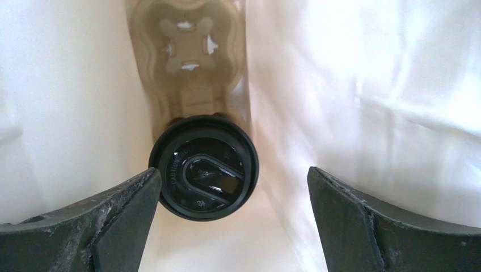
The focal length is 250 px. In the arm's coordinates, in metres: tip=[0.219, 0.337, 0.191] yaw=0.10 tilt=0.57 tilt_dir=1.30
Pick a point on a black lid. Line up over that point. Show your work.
Black lid: at (204, 158)
Going straight down, the gripper lands at: (222, 146)
Gap right in the image ≈ -0.014 m
Gap up in the image ≈ -0.009 m
Image right, in the arm's axes = (cos(yaw), sin(yaw)) = (cos(0.10), sin(0.10)) = (0.995, 0.100)
Image up, in the arm's axes = (-sin(yaw), cos(yaw)) = (-0.100, 0.995)
Move = gap right · image right + gap up · image up = -0.014 · (0.995, 0.100) + (-0.009) · (-0.100, 0.995) = (-0.013, -0.010) m
Target = tip + move = (0.219, 0.337) + (-0.013, -0.010) = (0.206, 0.327) m
Distance to move = √((-0.013)² + (-0.010)²) = 0.016 m
Lined up to begin with (within 0.02 m)? 0.016 < 0.02, so yes
